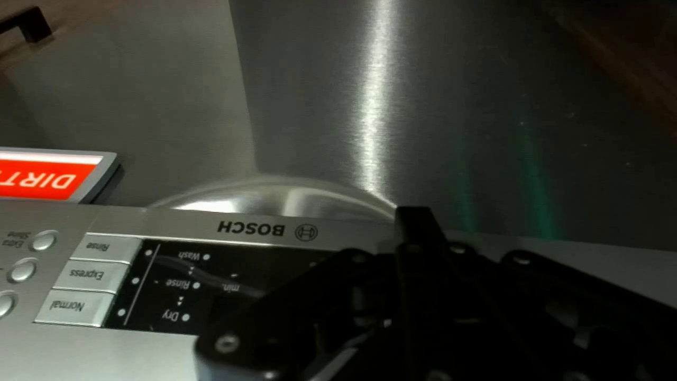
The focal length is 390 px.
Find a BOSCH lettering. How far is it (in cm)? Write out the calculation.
Pixel: (234, 226)
Endpoints: (218, 226), (284, 231)
Span in the image = √((284 − 218)² + (231 − 226)²) = 66 px
Actual span ≈ 3.3 cm
Distance = focal length × actual span ÷ span in the image = 390 × 3.3 ÷ 66 = 19.5 cm
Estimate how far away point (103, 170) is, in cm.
23.9
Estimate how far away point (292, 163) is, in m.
0.267
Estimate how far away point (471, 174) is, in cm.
26.4
